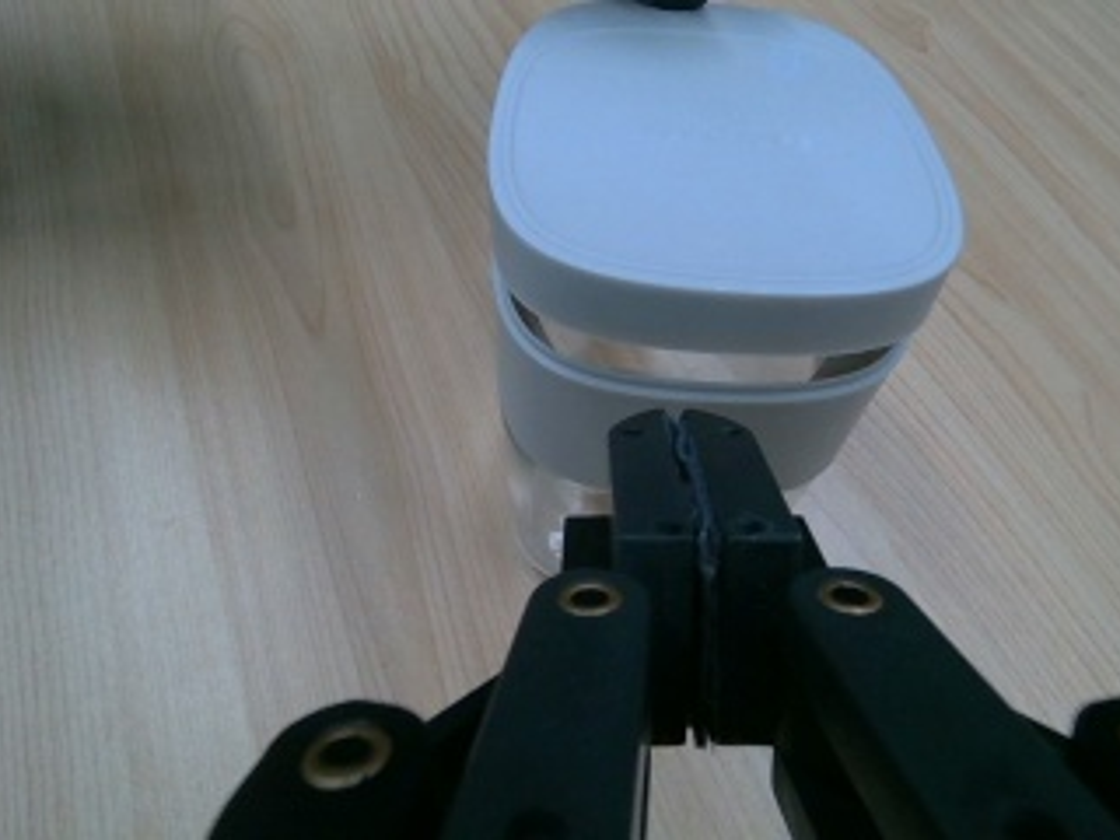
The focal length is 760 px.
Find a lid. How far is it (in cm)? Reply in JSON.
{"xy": [729, 215], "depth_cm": 12.5}
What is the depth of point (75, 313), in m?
0.237
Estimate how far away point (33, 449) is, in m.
0.213
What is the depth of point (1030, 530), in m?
0.230
